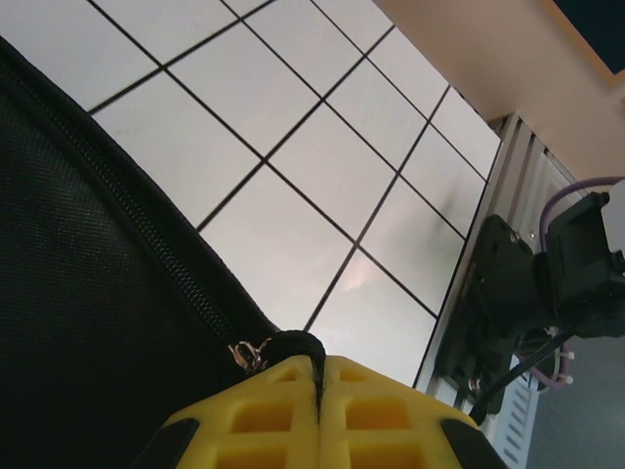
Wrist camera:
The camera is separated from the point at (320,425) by 6.4 centimeters.
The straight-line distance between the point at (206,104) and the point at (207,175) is 6.1 centimeters.
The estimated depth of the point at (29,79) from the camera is 15.6 centimeters.
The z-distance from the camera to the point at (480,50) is 51.8 centimeters.
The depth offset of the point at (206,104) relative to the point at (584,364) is -12.8 centimeters.
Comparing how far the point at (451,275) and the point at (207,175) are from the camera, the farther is the point at (451,275).
